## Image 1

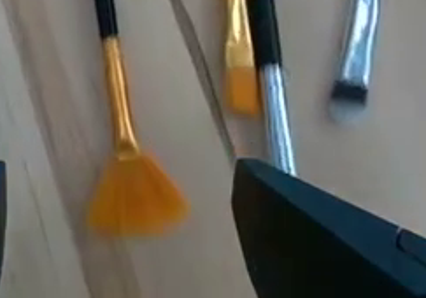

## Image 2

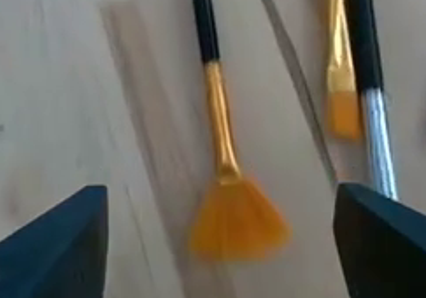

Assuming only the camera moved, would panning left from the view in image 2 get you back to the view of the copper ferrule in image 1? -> no
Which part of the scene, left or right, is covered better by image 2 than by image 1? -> left
